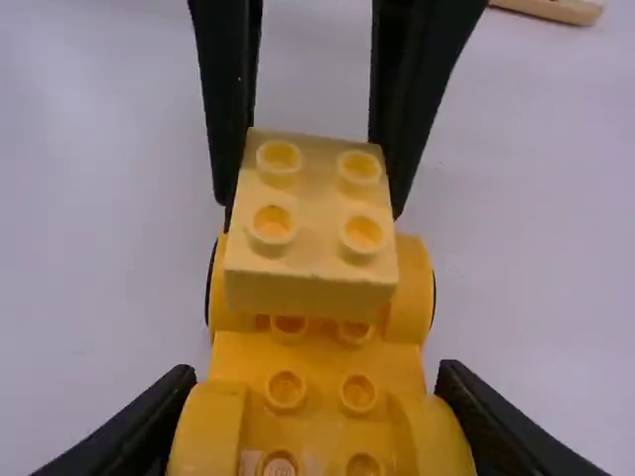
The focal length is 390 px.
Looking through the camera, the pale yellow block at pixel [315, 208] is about 0.077 m away.
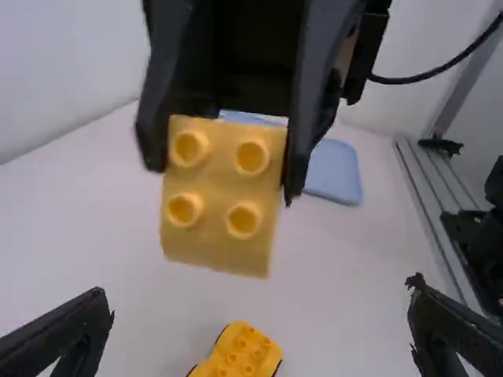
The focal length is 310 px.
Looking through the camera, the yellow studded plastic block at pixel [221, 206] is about 0.076 m away.
